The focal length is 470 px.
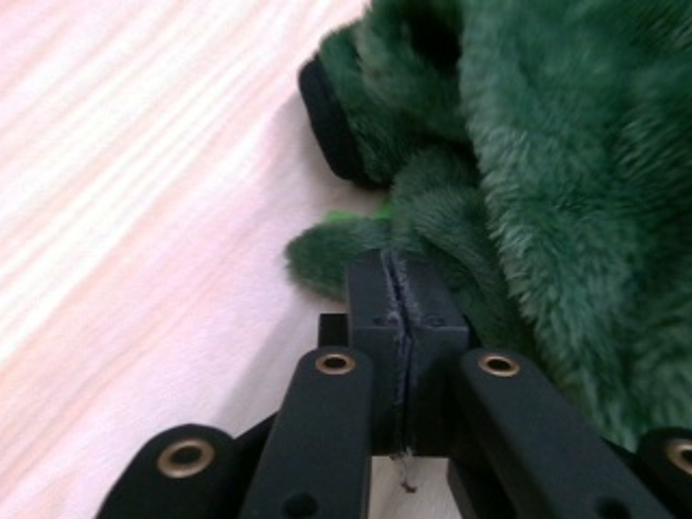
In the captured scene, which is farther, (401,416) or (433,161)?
(433,161)

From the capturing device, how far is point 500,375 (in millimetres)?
70

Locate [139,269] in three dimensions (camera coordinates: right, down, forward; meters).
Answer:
(-0.060, 0.003, 0.136)

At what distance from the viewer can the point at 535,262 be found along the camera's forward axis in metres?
0.085

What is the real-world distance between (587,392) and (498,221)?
34 mm

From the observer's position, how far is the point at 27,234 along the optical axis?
14.0cm

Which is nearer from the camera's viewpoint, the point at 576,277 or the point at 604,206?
the point at 576,277

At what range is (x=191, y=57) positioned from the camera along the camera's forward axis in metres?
0.179

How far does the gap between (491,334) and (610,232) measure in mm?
38

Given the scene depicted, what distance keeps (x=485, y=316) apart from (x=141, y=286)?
0.094 m

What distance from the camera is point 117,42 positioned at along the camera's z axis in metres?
0.182

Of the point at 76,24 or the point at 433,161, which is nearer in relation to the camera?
the point at 433,161

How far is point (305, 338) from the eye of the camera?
0.127 meters

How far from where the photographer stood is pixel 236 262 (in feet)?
0.452

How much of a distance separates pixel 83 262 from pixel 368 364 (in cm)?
10.4

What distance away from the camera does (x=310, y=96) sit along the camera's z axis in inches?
5.61

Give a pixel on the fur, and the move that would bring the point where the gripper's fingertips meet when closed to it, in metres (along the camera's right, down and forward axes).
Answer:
[621, 163], offset (0.054, -0.030, -0.005)

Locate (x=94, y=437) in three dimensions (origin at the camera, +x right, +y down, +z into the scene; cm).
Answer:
(-6.2, 4.4, 11.4)
